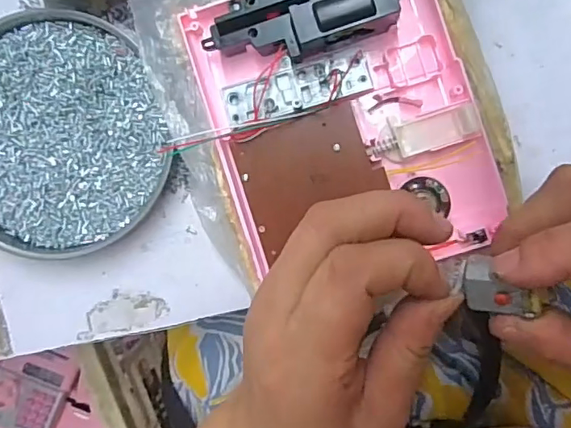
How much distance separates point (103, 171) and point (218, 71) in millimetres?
93

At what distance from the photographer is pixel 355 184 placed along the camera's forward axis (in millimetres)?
269

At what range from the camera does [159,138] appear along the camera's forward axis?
298mm

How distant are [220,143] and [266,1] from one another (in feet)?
0.251

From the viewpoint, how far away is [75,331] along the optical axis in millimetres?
331

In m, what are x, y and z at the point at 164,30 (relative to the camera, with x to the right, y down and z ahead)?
(-0.064, -0.098, 0.268)

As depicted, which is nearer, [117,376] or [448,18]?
[448,18]

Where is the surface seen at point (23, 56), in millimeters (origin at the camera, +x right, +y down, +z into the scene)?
(-149, -91, 296)

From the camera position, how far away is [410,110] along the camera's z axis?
27.1cm

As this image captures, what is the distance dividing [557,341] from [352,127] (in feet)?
0.454

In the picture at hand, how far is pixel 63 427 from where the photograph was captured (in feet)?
3.104

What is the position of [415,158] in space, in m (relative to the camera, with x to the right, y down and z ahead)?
(0.070, -0.030, 0.272)

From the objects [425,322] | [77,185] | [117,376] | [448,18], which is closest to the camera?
[425,322]

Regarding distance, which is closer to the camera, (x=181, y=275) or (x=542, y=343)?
(x=542, y=343)

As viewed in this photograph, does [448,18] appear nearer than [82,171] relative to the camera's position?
Yes

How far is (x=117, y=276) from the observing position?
32.6 centimetres

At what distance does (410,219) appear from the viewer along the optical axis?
0.180 m

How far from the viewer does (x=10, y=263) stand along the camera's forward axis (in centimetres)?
33.1

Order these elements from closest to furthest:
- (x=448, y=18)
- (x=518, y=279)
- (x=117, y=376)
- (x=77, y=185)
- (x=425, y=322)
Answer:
(x=518, y=279) < (x=425, y=322) < (x=448, y=18) < (x=77, y=185) < (x=117, y=376)

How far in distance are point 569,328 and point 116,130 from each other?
0.250m

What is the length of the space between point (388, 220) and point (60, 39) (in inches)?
8.76

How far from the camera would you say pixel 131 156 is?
1.010 ft

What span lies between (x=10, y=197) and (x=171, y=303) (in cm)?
11.0
